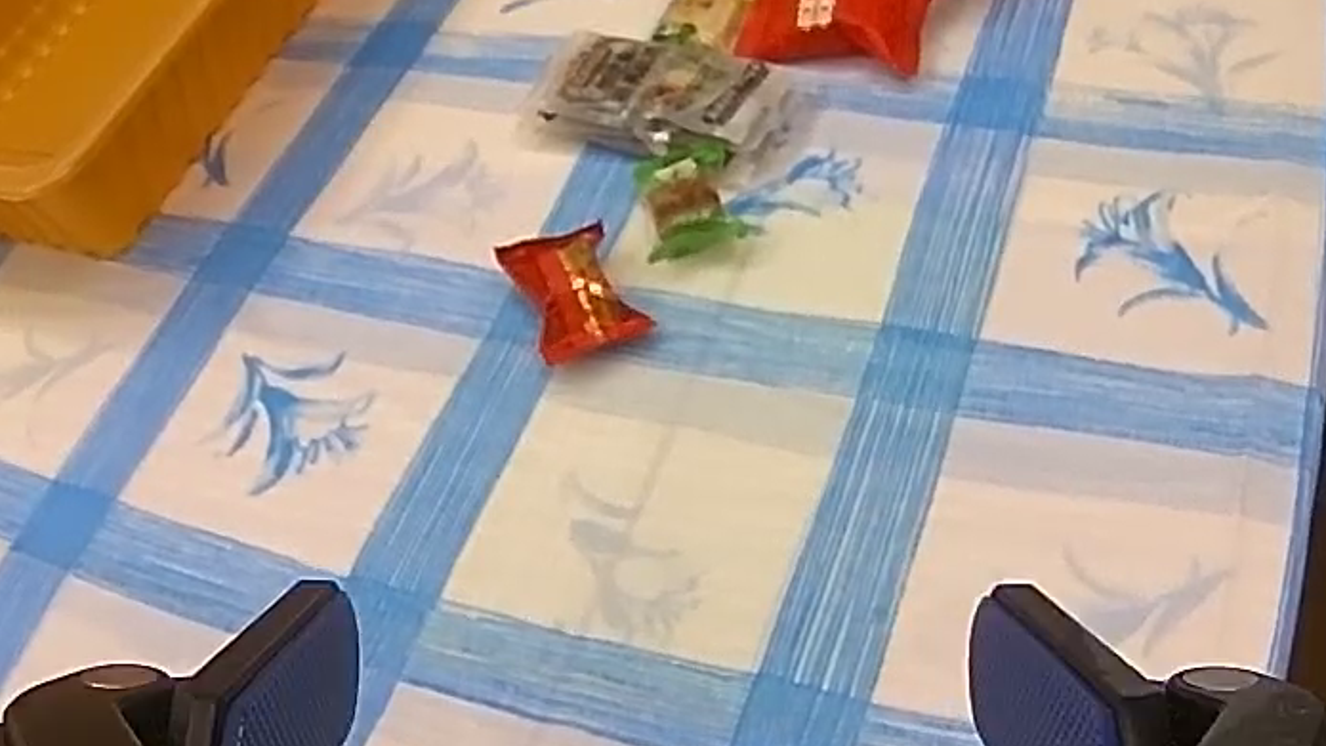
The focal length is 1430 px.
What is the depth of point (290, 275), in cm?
45.8
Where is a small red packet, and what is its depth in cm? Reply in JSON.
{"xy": [811, 12], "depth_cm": 46.6}
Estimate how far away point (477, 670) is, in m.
0.35
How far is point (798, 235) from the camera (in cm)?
42.5
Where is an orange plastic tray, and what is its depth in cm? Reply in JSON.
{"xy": [37, 63], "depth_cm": 58.2}
